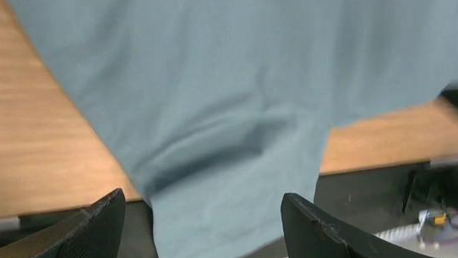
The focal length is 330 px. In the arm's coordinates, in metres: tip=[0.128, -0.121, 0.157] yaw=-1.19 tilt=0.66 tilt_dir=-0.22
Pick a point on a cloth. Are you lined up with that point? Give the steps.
Cloth: at (213, 66)
Going straight down, the gripper lands at: (134, 124)
Gap right in the image: about 0.072 m
Gap up in the image: about 0.045 m
Image right, in the arm's axes = (cos(yaw), sin(yaw)) = (cos(-1.19), sin(-1.19)) = (0.372, -0.928)
Image up, in the arm's axes = (-sin(yaw), cos(yaw)) = (0.928, 0.372)
Move = gap right * image right + gap up * image up = 0.072 * (0.372, -0.928) + 0.045 * (0.928, 0.372) = (0.069, -0.050) m
New position = tip + move = (0.128, -0.121) + (0.069, -0.050) = (0.197, -0.171) m
Length of the move = sqrt(0.069^2 + (-0.050)^2) = 0.085 m
Lined up (within 0.02 m)? 0.085 >= 0.02, so no
